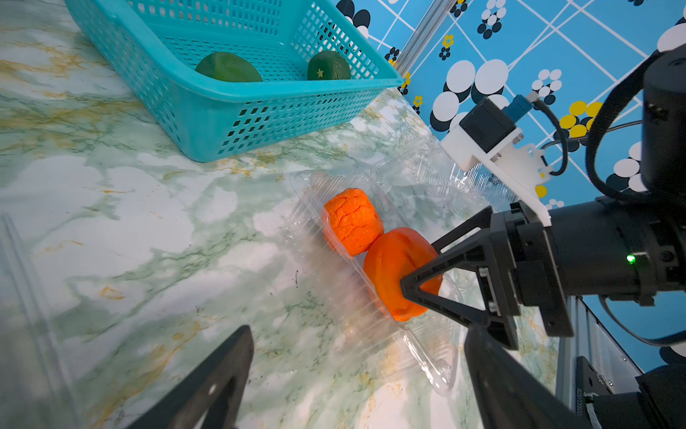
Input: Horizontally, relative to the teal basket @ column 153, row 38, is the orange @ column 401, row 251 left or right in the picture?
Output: right
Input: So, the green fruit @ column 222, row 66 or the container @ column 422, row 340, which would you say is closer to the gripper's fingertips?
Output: container
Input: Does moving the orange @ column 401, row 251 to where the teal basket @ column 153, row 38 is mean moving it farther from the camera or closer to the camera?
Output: closer
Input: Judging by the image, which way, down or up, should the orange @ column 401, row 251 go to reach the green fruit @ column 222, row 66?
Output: up
